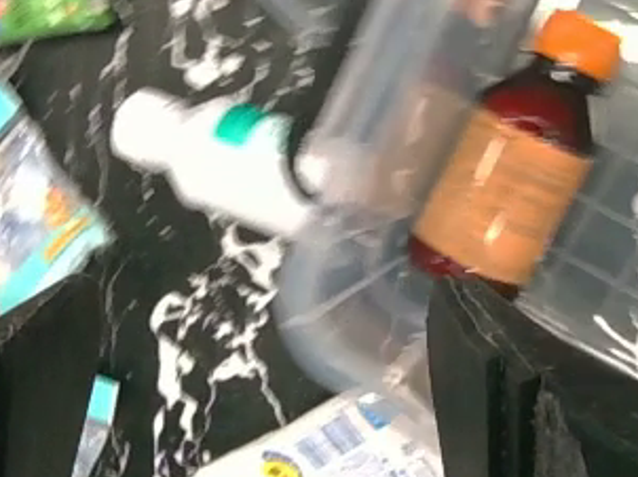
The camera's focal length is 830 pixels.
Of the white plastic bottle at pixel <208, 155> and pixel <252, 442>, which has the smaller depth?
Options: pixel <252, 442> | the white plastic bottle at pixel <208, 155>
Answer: the white plastic bottle at pixel <208, 155>
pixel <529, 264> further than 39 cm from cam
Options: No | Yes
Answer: No
